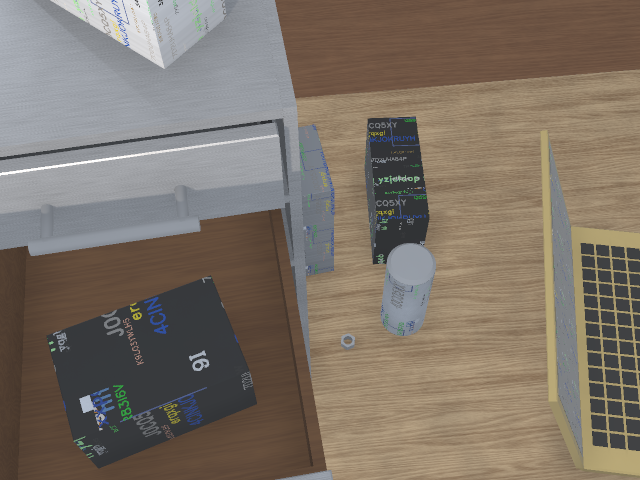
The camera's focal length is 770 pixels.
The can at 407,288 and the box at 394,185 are 15 centimeters apart.
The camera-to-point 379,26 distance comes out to 250 centimeters.
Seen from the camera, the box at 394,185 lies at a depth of 91 centimeters.
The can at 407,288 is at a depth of 82 centimeters.
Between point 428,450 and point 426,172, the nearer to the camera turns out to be point 428,450.
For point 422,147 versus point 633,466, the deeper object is point 422,147.
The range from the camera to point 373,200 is 93 centimeters.
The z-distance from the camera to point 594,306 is 93 centimeters.
